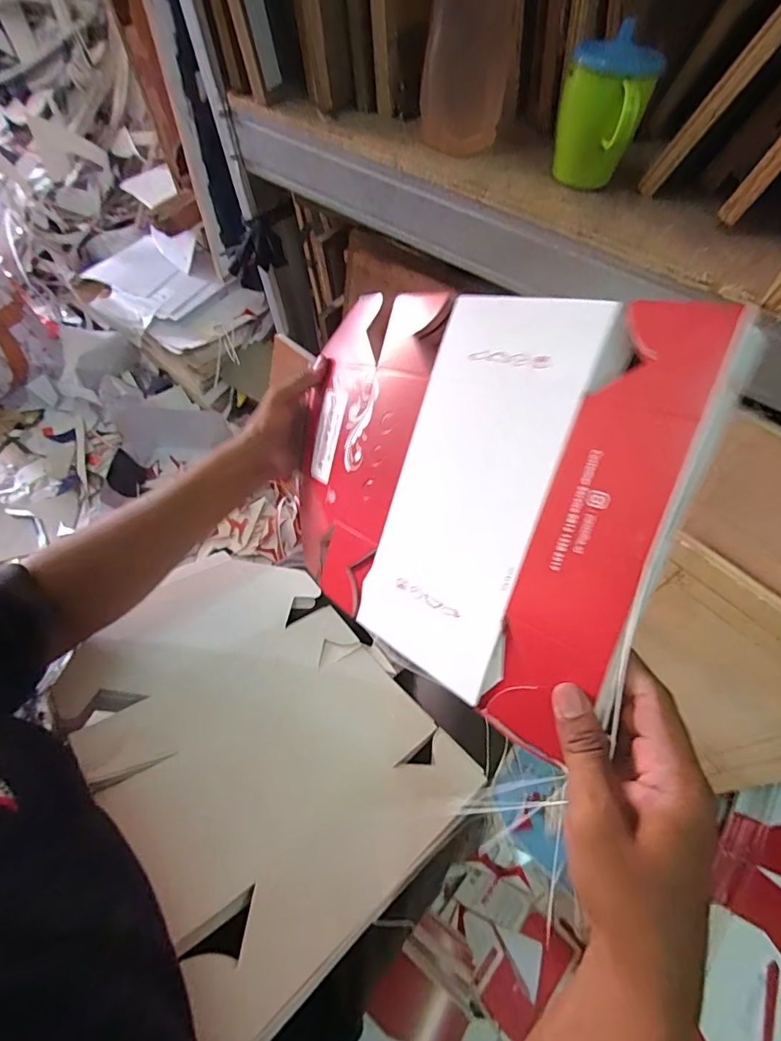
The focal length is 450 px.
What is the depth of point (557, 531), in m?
0.337
